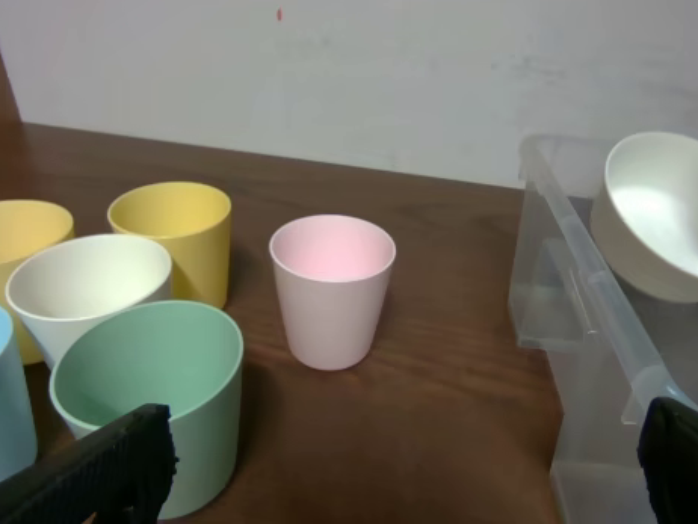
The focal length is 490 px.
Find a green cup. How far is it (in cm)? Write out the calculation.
Position in the image: (160, 355)
Endpoints: (98, 325), (235, 457)
Size in the image = √((235 − 98)² + (457 − 325)²) = 190 px
True size ≈ 9.3 cm
Distance from the camera = focal length × true size ÷ size in the image = 490 × 9.3 ÷ 190 = 24.0 cm
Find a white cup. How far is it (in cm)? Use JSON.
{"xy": [100, 274], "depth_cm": 29.1}
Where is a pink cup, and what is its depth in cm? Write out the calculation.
Position in the image: (331, 251)
Endpoints: (326, 215), (353, 363)
Size in the image = √((353 − 326)² + (363 − 215)²) = 150 px
True size ≈ 10.1 cm
Distance from the camera = focal length × true size ÷ size in the image = 490 × 10.1 ÷ 150 = 33.0 cm
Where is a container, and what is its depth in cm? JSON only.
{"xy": [638, 349], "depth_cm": 16.9}
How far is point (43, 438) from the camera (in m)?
0.270
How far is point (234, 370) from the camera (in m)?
0.217
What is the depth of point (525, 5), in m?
0.507
